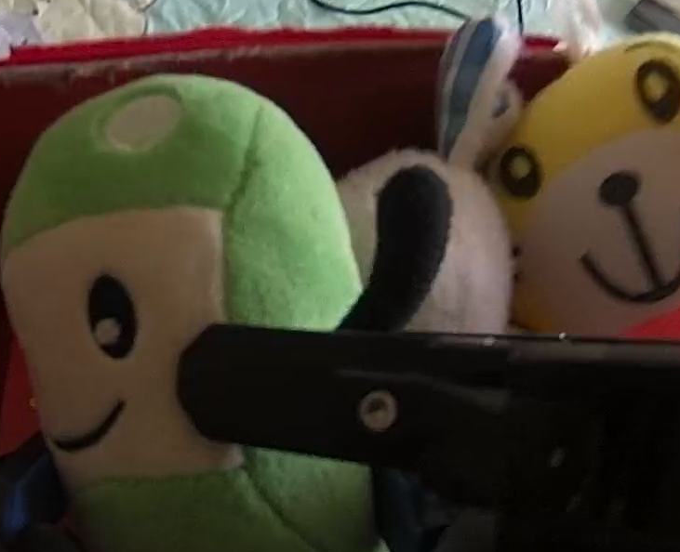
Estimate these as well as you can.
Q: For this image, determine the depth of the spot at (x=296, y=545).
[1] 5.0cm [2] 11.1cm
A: [2] 11.1cm
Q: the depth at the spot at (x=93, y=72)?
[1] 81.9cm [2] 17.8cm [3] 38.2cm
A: [2] 17.8cm
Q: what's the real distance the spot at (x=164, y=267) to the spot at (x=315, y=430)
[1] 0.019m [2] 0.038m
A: [2] 0.038m
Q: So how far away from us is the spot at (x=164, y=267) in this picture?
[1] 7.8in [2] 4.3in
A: [2] 4.3in
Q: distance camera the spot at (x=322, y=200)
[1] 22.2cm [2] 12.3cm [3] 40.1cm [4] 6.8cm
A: [2] 12.3cm
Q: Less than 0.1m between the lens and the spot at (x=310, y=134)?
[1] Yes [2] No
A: [2] No
